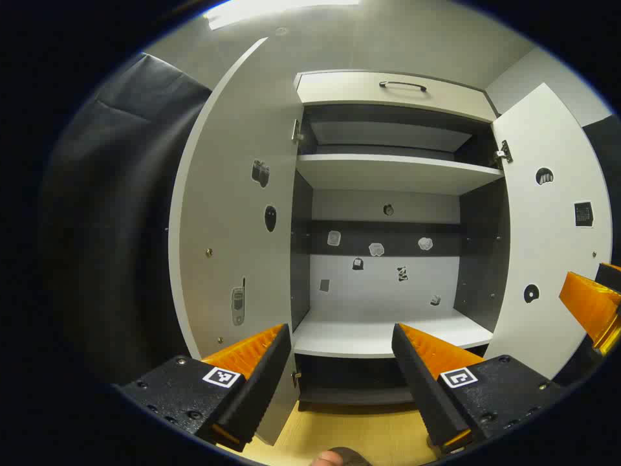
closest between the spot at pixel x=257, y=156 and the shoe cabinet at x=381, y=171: The spot at pixel x=257, y=156.
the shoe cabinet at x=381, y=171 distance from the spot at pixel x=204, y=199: 382 mm.
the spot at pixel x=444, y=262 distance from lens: 544 mm.
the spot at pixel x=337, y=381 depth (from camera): 429 mm.
